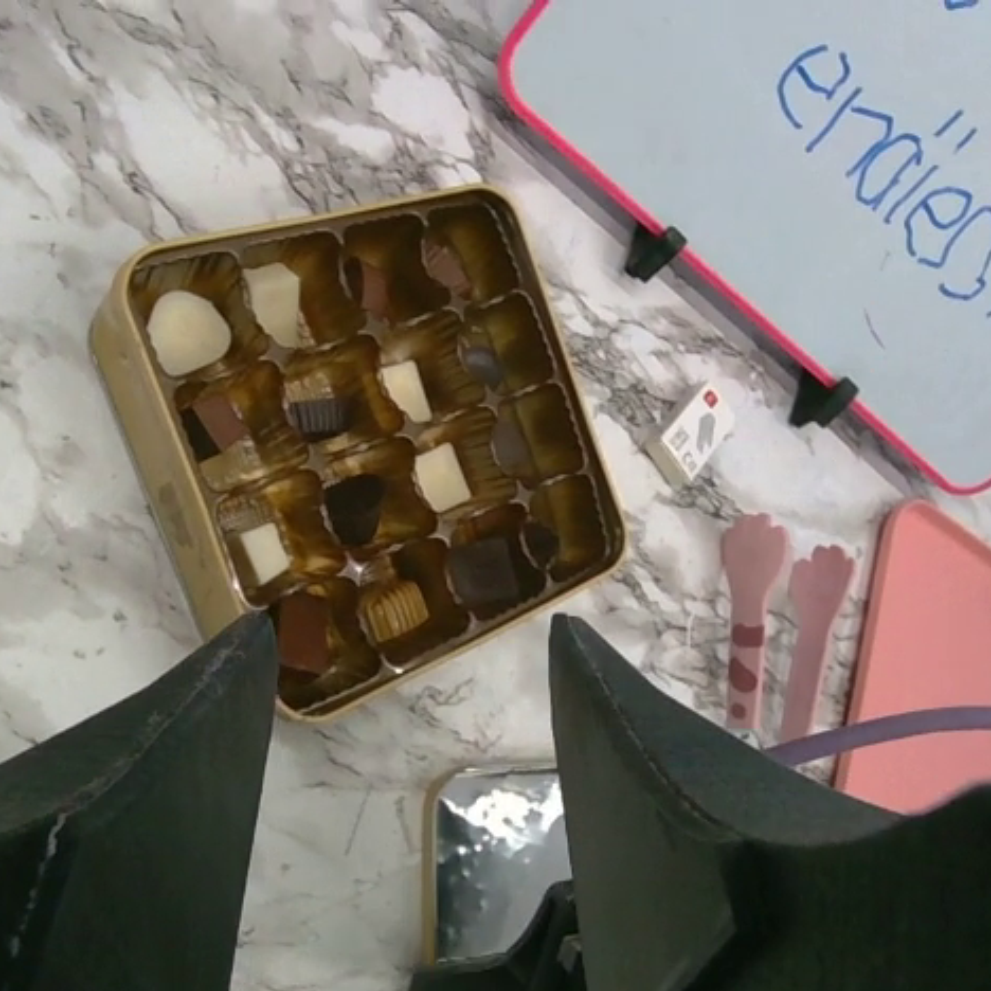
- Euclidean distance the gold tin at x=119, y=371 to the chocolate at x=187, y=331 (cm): 2.9
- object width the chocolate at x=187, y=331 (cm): 2.9
